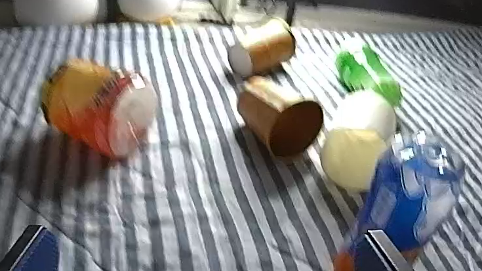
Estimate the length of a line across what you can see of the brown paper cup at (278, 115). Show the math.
True size ~ 6.4 cm
Edges: (265, 144), (290, 90)
Size in the image = sqrt((290 - 265)**2 + (144 - 90)**2) = 60 px
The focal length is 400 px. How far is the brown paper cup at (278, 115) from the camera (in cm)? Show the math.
Distance = focal length * true size / size in the image = 400 * 6.4 / 60 = 42.7 cm
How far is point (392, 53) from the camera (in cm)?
72.7
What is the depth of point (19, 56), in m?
0.585
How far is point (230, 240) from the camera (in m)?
0.332
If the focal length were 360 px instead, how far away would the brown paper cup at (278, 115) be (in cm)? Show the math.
Distance = focal length * true size / size in the image = 360 * 6.4 / 60 = 38.4 cm
